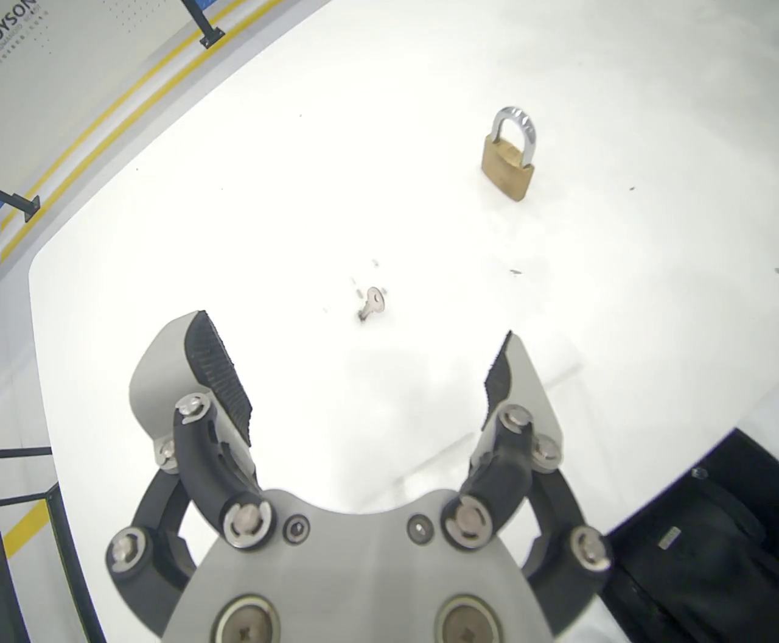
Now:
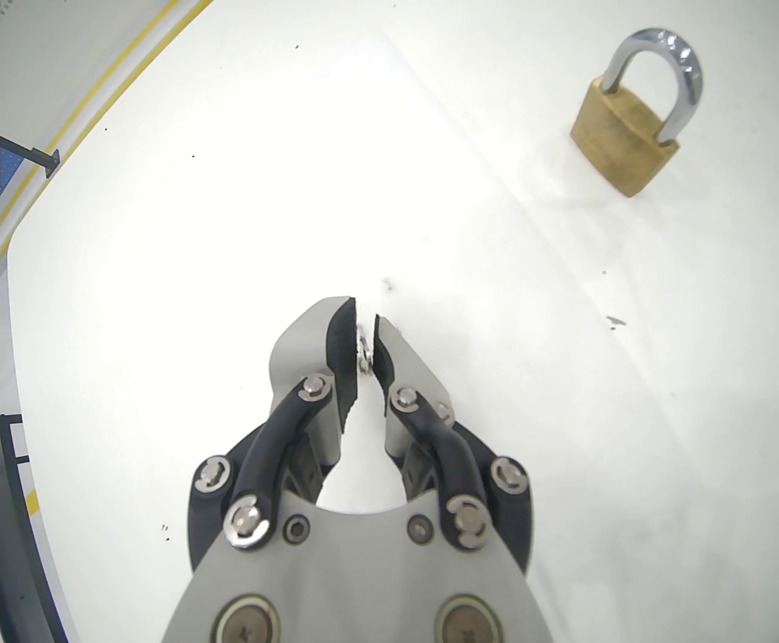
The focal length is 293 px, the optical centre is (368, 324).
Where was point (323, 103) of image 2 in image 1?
[323, 153]
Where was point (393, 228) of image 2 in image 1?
[376, 229]
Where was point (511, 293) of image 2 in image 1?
[453, 261]
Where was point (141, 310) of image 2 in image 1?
[179, 303]
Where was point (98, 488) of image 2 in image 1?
[131, 455]
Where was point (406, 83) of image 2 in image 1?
[379, 141]
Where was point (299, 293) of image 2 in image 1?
[312, 276]
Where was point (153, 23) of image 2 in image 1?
[139, 84]
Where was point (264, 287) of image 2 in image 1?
[285, 274]
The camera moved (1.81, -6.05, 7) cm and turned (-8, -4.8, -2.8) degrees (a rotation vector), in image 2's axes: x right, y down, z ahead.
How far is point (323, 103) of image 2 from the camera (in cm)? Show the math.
In image 1: (323, 153)
Lens distortion: too large to triangulate
Depth ~ 19.4 cm
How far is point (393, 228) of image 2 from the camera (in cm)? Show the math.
In image 1: (376, 229)
Lens distortion: small
With the camera's turn undone = (376, 229) rotated by (8, 4.8, 2.8) degrees = (408, 182)
Disparity in y = 182 - 228 = -46 px
Pixels from centre = 182 - 324 = -142 px
Depth = (focal length * move down - pixels from centre * move ahead) / disparity = (293 * (-6.05) - (-142) * 7) / (-46) = (-1772.65 - (-994)) / (-46) = -778.65 / (-46) = 16.9 cm
